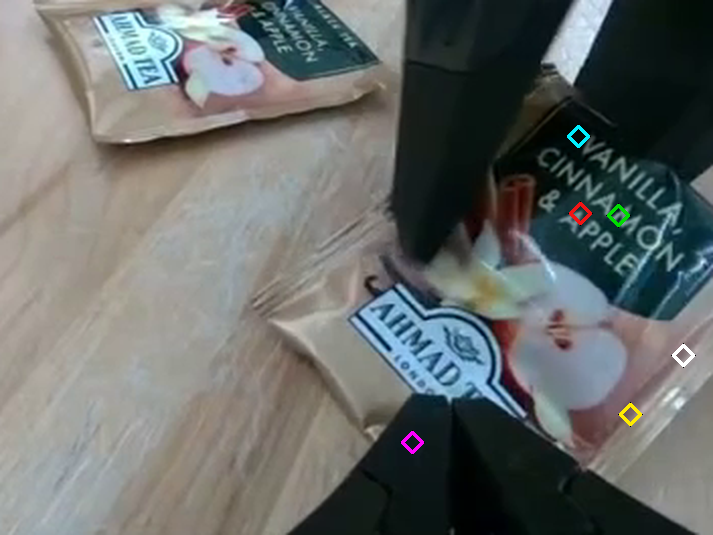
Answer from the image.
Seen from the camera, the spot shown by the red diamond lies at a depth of 5.0 in.
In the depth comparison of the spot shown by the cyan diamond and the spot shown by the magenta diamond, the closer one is the spot shown by the magenta diamond.
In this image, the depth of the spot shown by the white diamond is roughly 4.6 in.
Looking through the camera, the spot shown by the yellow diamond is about 4.5 in away.
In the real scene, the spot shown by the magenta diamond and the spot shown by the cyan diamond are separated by 3.1 in, point to point.
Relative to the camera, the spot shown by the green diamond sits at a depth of 4.9 in.
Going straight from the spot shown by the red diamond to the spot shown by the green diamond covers 0.3 in.
